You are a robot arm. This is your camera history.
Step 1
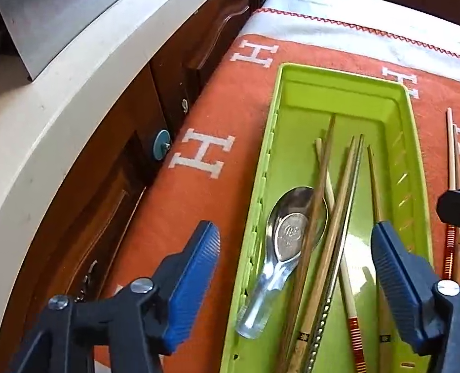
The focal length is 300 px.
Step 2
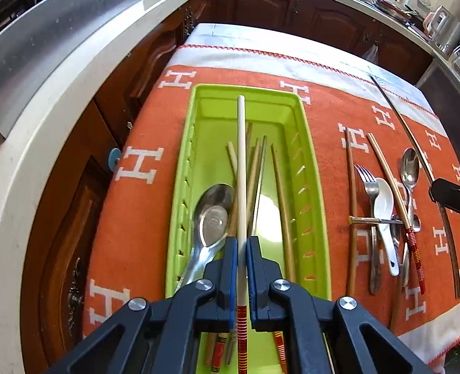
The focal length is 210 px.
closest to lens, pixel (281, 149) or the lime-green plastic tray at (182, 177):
The lime-green plastic tray at (182, 177).
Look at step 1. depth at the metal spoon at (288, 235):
20.9cm.
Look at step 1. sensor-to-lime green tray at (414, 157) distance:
19.6cm.
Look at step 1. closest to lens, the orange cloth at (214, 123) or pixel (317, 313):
Pixel (317, 313).
